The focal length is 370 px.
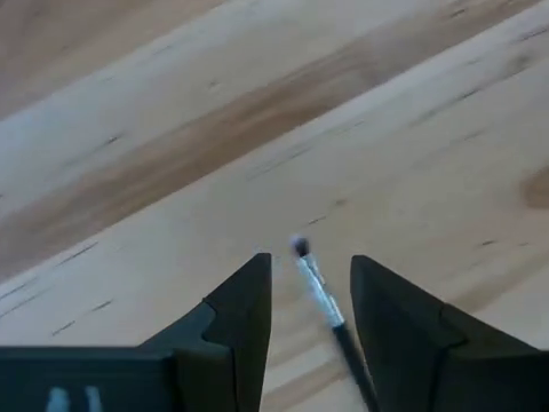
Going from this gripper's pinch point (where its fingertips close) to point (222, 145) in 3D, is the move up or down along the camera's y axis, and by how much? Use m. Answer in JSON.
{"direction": "up", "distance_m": 0.040}

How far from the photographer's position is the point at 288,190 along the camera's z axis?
0.129 metres

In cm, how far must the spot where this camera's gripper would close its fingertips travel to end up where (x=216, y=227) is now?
4.1

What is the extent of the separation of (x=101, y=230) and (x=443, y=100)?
0.125 m

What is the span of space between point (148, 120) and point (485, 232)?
130 mm

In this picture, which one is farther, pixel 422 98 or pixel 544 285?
pixel 544 285

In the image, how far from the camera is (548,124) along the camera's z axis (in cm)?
13.3

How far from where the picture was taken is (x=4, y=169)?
11.8 centimetres

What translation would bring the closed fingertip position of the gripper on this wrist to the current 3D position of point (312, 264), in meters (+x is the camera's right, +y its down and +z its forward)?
(0.001, 0.002, 0.028)

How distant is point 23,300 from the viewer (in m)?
0.129

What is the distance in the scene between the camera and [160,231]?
128mm

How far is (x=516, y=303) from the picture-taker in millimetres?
152

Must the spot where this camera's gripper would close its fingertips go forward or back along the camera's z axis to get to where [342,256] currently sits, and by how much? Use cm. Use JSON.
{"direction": "forward", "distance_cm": 2.9}

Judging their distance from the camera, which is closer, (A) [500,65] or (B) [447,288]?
(A) [500,65]

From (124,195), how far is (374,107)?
89 millimetres

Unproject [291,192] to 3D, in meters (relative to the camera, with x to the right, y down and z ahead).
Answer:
(0.006, -0.005, 0.130)

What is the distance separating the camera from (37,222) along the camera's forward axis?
12.3cm

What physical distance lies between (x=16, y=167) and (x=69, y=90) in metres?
0.030

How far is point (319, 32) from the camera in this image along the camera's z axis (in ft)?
0.385

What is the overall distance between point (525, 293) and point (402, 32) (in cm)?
11.7

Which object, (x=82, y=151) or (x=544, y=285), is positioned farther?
(x=544, y=285)

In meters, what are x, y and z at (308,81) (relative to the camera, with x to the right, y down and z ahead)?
(0.011, -0.040, 0.121)

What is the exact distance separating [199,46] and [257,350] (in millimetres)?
90

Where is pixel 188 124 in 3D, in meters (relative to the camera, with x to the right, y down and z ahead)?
(-0.028, -0.026, 0.120)

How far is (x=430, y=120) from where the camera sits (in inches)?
5.05
